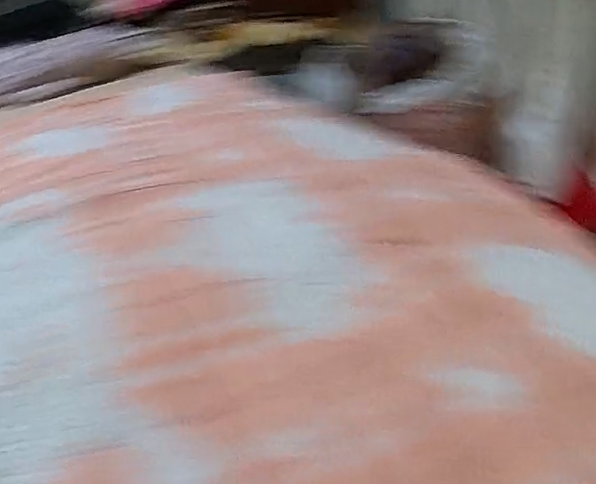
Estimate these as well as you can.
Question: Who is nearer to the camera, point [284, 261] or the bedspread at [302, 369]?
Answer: bedspread at [302, 369]

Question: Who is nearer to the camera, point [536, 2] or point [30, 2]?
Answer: point [536, 2]

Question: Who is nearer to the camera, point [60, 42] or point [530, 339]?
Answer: point [530, 339]

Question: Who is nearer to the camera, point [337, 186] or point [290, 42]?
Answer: point [337, 186]

